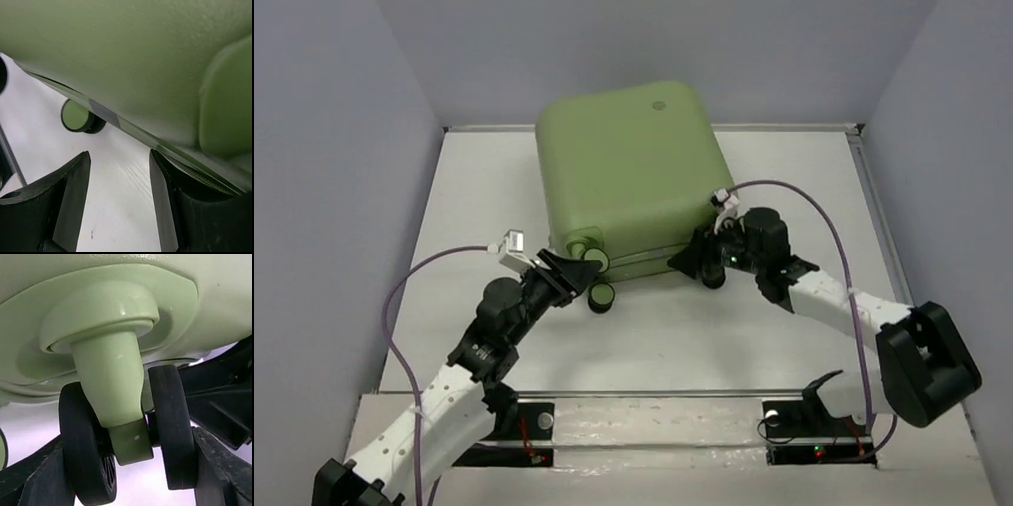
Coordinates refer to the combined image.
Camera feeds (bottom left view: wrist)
how long is the wheel located at [171, 428] actually, not in the image
Measure in cm. Round it. Format: JSON
Answer:
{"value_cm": 5}
Am I right that the wheel located at [171, 428] is wider than 3 cm? Format: JSON
Answer:
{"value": false}
How far does the camera sit from the wheel located at [171, 428]? Measure in cm. Round it. Format: JSON
Answer:
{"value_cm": 12}
